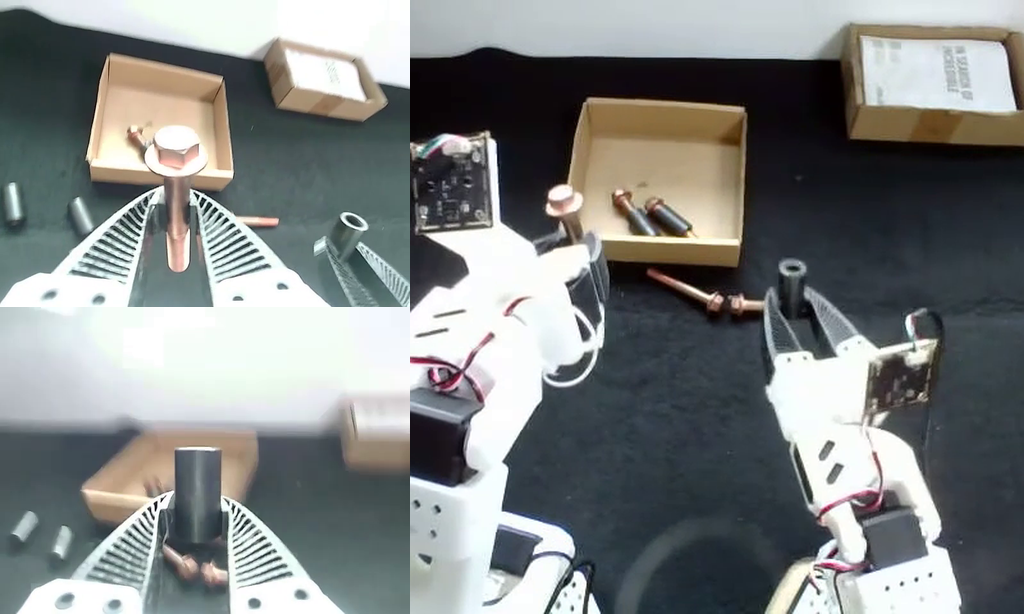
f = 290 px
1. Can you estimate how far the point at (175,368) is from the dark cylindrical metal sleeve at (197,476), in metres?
Around 0.422 m, point to point.
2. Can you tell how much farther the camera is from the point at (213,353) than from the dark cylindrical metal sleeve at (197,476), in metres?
Around 0.354 m deeper.
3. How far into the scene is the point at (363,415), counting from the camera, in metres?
That's 0.393 m.
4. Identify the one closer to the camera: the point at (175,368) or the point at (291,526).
The closer one is the point at (291,526).
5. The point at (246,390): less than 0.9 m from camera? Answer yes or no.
Yes
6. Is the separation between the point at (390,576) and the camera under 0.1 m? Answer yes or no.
No
